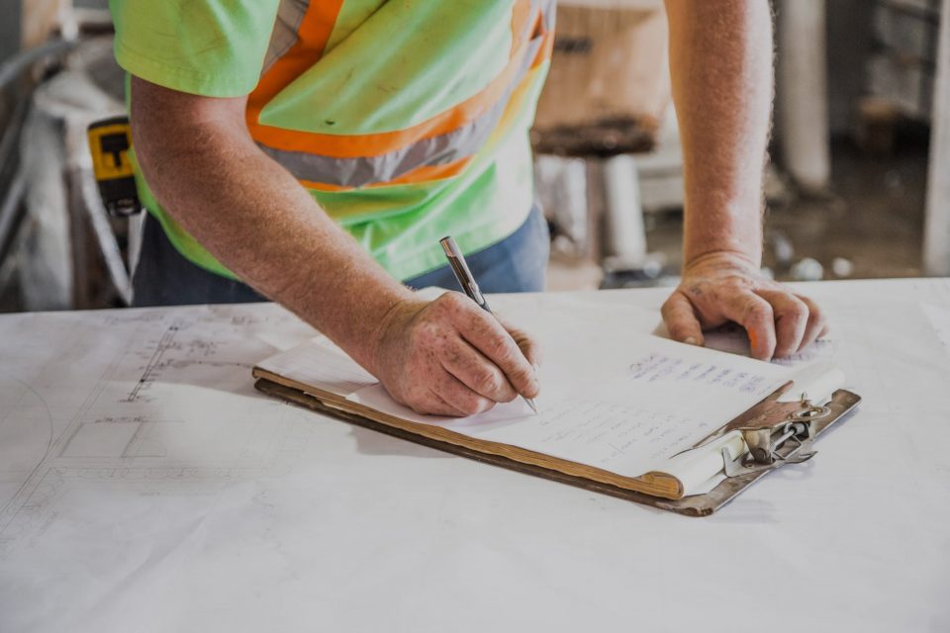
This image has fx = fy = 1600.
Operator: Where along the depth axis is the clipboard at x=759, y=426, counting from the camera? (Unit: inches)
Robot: About 37.4in
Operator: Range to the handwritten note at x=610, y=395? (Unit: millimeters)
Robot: About 1026mm
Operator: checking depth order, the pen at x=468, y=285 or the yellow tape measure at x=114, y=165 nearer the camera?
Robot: The pen
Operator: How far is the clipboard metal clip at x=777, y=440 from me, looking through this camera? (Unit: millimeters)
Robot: About 956mm
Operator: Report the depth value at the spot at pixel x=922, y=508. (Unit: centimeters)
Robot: About 90.4cm
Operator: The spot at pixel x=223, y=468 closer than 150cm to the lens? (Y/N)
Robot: Y
